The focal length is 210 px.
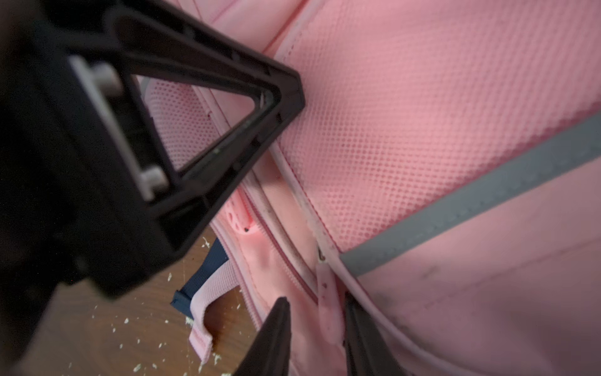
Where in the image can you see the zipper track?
(289, 255)

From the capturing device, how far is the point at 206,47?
6.7 centimetres

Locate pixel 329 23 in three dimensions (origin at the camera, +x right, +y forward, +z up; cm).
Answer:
(1.2, 9.4, 6.8)

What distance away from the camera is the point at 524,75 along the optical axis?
6.3cm

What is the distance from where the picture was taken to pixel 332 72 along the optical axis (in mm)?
92

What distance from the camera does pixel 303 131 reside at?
9.5 cm

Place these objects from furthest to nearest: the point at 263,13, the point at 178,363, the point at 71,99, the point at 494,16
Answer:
the point at 178,363 → the point at 263,13 → the point at 494,16 → the point at 71,99

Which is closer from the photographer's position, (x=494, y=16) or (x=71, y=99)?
(x=71, y=99)

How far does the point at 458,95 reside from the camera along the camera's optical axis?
0.068 meters

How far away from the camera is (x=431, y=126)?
72 mm

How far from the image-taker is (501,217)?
6.7 cm

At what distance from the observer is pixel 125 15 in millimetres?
52

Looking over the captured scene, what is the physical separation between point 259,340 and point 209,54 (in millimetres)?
86

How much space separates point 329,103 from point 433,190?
5.1 centimetres

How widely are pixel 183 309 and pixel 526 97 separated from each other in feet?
0.813

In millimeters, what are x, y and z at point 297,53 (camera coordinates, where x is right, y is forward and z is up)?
(-3, 100, 59)

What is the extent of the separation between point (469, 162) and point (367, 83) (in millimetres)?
44

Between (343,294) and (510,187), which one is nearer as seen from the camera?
(510,187)
